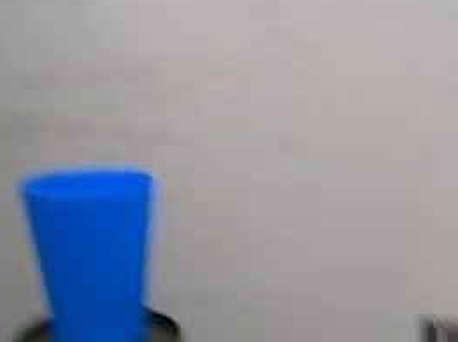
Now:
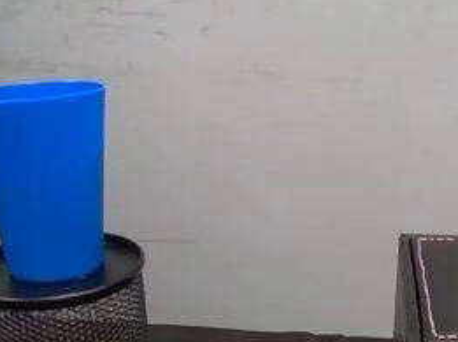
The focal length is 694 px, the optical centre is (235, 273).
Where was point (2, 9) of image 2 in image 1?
[46, 78]
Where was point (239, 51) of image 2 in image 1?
[269, 123]
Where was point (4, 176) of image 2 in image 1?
[59, 261]
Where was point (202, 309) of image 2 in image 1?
out of view
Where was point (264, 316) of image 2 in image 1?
out of view
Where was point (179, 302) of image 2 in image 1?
out of view
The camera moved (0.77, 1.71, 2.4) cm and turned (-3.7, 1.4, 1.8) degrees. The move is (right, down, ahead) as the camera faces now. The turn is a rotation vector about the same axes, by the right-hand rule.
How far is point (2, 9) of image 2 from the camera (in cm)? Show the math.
Match in image 1: (46, 78)
Lens distortion: small
Corrected for the turn = (46, 78) rotated by (3.7, -1.4, -1.8) degrees = (17, 34)
Parallax in y = 34 − 9 = 25 px
Pixels from centre = 34 − 273 = -239 px
Depth = (focal length × move down − pixels from centre × move ahead) / parallax = (694 × 1.71 − (-239) × 2.4) / 25 = (1186.74 − (-573.6)) / 25 = 1760.34 / 25 = 70.4 cm
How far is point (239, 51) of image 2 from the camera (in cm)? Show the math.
Match in image 1: (269, 123)
Lens distortion: small
Corrected for the turn = (269, 123) rotated by (3.7, -1.4, -1.8) degrees = (247, 75)
Parallax in y = 75 − 51 = 24 px
Pixels from centre = 75 − 273 = -198 px
Depth = (focal length × move down − pixels from centre × move ahead) / parallax = (694 × 1.71 − (-198) × 2.4) / 24 = (1186.74 − (-475.2)) / 24 = 1661.94 / 24 = 69.2 cm
